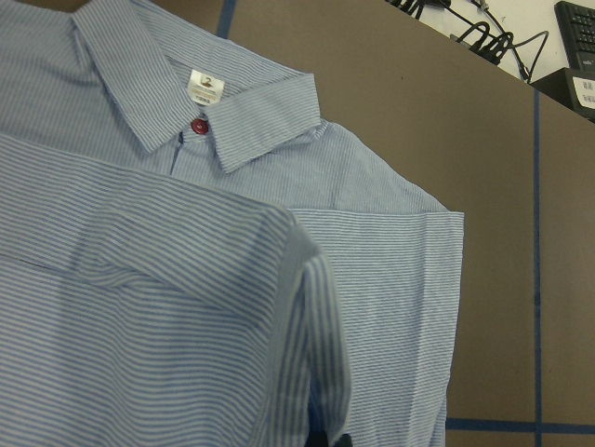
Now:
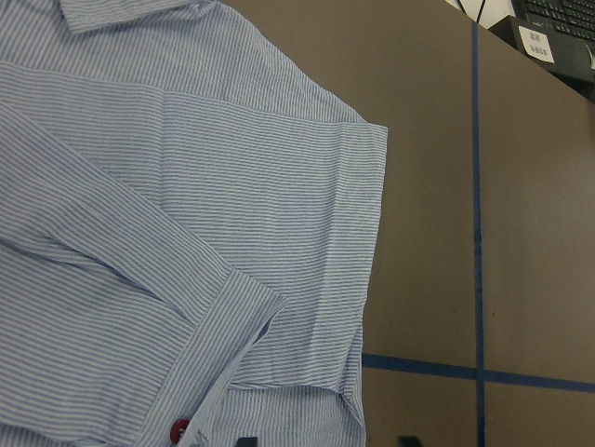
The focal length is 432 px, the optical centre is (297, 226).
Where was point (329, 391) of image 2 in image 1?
out of view
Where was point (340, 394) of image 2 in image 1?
out of view
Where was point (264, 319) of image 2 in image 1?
out of view
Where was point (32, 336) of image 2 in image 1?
out of view
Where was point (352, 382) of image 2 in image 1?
out of view
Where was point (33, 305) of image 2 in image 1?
out of view
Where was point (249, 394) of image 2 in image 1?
out of view
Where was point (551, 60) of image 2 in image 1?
out of view
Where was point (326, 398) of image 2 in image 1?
out of view
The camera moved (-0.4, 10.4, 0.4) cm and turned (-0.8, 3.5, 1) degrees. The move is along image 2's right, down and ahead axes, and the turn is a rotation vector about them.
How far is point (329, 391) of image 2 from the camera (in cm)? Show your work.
Same point in image 1: out of view, so can't triangulate
Estimated depth ≈ 31.1 cm
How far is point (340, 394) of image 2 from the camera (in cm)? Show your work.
Same point in image 1: out of view, so can't triangulate
Estimated depth ≈ 31.6 cm
